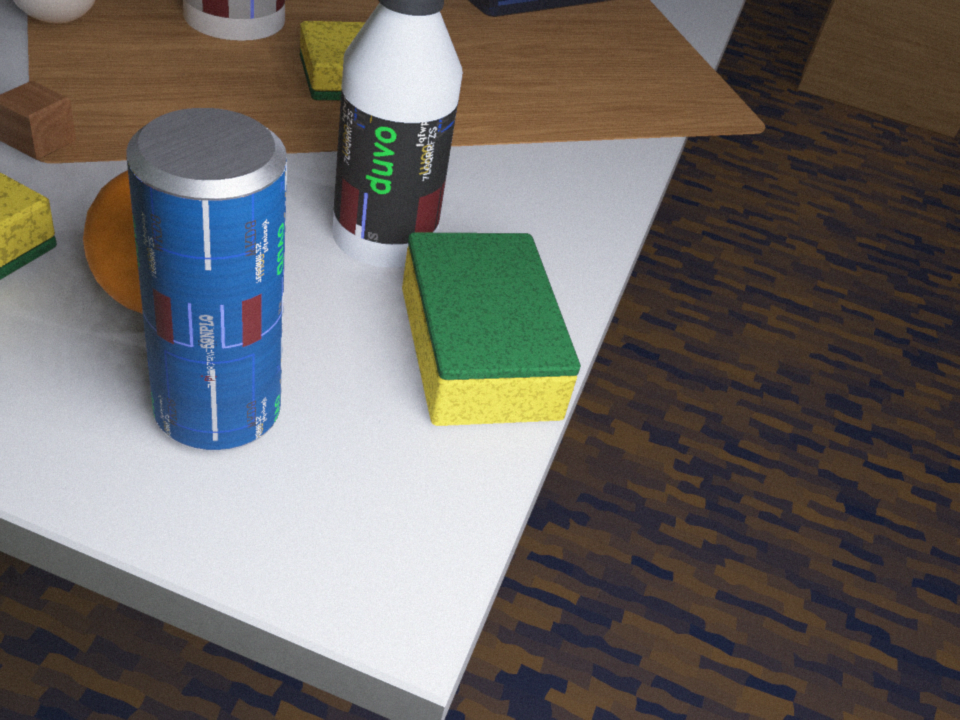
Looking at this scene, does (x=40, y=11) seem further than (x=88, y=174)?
Yes

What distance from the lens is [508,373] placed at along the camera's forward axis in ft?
1.393

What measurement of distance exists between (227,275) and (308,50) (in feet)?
1.047

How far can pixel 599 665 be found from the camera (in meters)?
1.124

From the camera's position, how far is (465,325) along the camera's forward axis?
17.30 inches

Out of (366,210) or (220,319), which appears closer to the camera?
(220,319)

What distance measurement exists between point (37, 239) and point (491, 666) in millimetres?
777

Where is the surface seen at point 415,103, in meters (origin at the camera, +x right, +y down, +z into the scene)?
(-0.029, -0.117, 0.452)

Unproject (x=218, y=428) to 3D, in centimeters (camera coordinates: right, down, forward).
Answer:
(-10.5, 2.7, 39.9)

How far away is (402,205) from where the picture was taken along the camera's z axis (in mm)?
491

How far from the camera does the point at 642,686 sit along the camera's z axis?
1.114 metres

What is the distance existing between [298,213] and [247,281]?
19.3 cm

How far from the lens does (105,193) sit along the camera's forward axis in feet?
1.414

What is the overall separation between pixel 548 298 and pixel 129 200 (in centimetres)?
18.9

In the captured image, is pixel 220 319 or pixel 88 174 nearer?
pixel 220 319

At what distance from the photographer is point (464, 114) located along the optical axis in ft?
2.094

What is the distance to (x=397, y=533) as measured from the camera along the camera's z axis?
0.398 m
